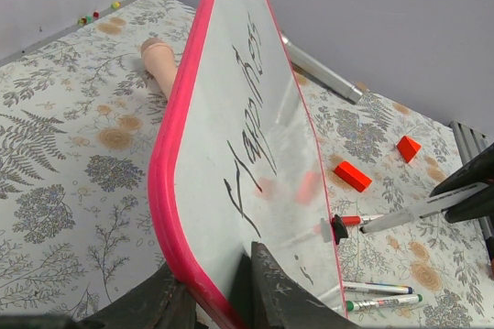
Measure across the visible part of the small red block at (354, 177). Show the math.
Real size ≈ 5.0 cm
Edge pixels: (338, 165), (367, 187)
Size in the image = √((367 - 338)² + (187 - 165)²) = 36 px
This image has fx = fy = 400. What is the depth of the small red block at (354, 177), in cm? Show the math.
Depth = focal length × real size / size in the image = 400 × 5.0 / 36 = 55.6 cm
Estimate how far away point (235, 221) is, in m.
0.146
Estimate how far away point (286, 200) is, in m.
0.243
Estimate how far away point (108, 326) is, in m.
0.071
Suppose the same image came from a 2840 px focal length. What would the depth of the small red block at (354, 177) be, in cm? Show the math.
Depth = focal length × real size / size in the image = 2840 × 5.0 / 36 = 394.4 cm
